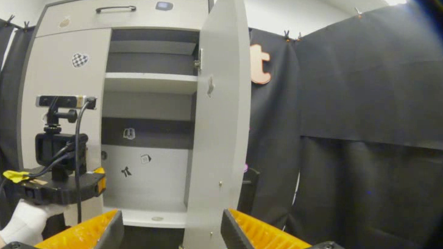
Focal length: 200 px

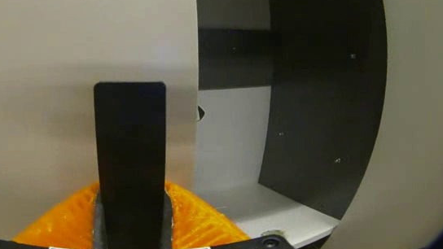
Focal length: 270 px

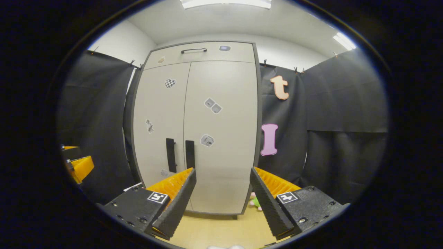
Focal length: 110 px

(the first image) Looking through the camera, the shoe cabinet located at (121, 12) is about 401 mm away.
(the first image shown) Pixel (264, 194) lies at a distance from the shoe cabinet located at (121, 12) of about 1214 mm.
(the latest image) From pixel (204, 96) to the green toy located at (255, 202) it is 757 mm.
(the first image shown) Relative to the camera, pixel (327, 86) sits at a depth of 1019 mm.
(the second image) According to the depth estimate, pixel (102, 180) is 108 mm from the camera.
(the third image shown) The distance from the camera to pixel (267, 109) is 893 mm.
